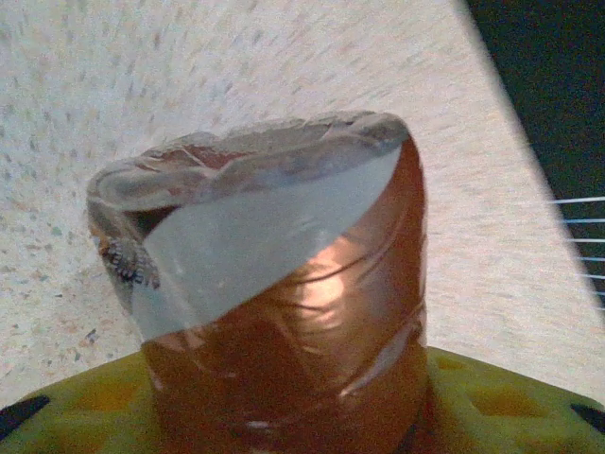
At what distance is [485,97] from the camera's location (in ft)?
0.796

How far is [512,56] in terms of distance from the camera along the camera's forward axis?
232 millimetres

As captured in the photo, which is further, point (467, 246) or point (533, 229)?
point (533, 229)

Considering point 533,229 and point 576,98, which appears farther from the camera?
point 533,229

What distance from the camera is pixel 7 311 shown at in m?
0.137

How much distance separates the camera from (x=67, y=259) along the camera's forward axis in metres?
0.145

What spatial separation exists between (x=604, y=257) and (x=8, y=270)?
1.197 ft

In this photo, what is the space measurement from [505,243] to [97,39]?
0.857 ft

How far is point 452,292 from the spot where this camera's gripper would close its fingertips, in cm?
16.7

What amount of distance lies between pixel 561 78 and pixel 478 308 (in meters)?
0.151

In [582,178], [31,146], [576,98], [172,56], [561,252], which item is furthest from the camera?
[561,252]

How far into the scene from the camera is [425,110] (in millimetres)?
221

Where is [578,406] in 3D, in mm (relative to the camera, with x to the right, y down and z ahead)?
(46, 30, 61)

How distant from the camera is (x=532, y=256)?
0.264 metres

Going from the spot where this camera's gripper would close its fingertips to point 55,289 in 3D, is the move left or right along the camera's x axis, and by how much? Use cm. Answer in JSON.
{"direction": "left", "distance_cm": 9.9}

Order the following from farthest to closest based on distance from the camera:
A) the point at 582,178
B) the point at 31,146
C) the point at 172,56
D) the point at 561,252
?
1. the point at 561,252
2. the point at 582,178
3. the point at 172,56
4. the point at 31,146

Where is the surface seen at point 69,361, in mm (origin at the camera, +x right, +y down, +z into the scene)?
(-93, 54, 146)

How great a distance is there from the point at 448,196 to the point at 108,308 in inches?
7.71

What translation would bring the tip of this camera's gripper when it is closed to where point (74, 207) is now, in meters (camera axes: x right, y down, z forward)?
(-0.093, -0.042, 0.053)

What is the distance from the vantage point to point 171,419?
61 millimetres

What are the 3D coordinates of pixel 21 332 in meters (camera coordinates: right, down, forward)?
(-0.107, 0.040, 0.139)

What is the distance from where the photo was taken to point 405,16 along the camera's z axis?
0.214 metres

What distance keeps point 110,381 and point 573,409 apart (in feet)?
0.271

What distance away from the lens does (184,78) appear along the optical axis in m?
0.163

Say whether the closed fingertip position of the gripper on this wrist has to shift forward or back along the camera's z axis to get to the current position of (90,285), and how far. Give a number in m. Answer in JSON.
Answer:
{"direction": "forward", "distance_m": 0.056}

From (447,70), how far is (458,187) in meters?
0.074
